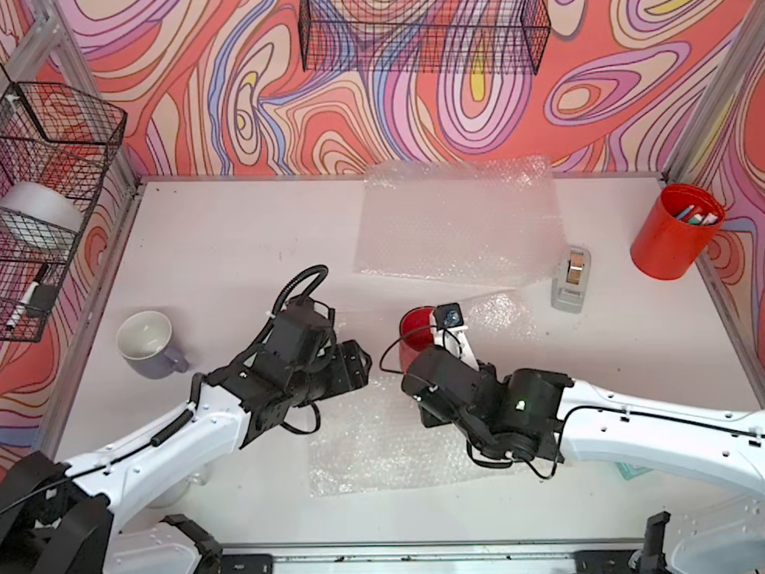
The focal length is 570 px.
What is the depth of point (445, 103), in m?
1.140
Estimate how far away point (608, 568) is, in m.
0.761
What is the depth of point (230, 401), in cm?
58.9
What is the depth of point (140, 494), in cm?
46.9
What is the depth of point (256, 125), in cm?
116.5
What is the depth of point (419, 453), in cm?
86.2
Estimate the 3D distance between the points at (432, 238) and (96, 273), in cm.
66.8
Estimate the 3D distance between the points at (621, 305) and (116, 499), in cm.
86.8
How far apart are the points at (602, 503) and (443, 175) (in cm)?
68.1
